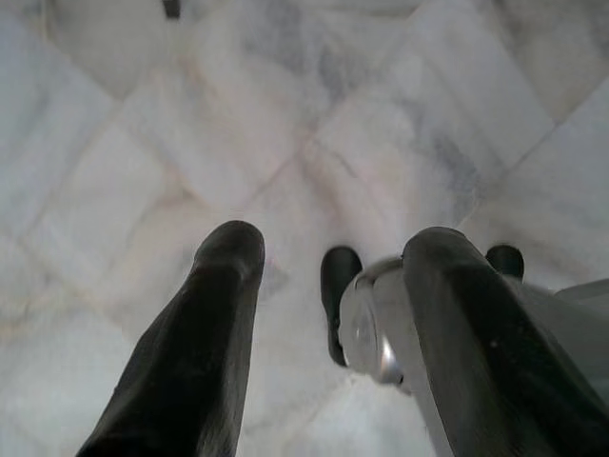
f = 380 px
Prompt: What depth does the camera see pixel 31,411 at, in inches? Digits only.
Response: 23.9

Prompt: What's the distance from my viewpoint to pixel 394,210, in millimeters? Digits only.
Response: 631

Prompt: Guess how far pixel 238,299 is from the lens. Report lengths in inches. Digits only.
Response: 2.8

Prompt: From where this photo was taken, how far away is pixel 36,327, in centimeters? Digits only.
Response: 61.1

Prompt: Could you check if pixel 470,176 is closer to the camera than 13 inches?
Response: no

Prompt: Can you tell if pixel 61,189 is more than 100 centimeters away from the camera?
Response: no

